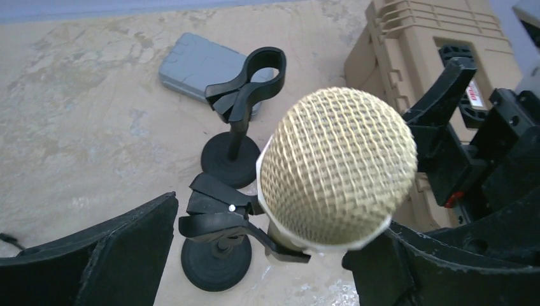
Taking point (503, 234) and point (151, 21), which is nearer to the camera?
point (503, 234)

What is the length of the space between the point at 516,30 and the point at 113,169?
0.853 meters

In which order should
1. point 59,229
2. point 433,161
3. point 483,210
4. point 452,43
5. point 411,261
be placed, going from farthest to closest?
point 452,43 → point 59,229 → point 433,161 → point 483,210 → point 411,261

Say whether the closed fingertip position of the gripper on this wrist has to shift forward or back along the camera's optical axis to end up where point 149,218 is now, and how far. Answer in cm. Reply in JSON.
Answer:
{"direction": "back", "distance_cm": 3.6}

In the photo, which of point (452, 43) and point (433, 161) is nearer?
point (433, 161)

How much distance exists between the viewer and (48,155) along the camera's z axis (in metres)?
0.435

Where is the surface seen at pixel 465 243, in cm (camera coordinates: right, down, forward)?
(9.5, 4.4, 13.5)

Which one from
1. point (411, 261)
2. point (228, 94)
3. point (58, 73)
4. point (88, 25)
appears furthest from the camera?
point (88, 25)

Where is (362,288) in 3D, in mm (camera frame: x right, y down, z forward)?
(36, 55, 113)

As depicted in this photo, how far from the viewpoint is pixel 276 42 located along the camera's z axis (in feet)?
2.108

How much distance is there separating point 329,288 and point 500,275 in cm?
45.9

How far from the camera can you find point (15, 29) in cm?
50.8

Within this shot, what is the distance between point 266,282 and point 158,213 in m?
0.364

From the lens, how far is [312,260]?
0.466 m

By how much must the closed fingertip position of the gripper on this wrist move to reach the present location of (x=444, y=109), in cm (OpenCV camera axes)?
(13.3, -5.8, 5.1)

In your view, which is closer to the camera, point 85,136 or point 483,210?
point 483,210

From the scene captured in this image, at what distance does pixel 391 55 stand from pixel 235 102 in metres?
0.293

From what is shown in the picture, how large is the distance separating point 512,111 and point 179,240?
16.87 inches

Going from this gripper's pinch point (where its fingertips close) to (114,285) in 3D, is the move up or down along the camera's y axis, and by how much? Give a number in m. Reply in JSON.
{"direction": "down", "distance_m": 0.018}

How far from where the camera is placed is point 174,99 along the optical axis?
1.723 ft

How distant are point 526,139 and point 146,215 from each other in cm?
18.5

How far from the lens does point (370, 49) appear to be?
1.706 ft

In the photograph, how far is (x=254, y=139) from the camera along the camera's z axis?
0.530m

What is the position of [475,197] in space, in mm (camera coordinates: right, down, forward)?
(137, 28, 184)

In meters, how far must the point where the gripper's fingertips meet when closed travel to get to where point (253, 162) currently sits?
0.349

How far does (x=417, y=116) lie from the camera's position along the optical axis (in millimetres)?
208

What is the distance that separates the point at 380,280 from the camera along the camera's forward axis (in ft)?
0.308
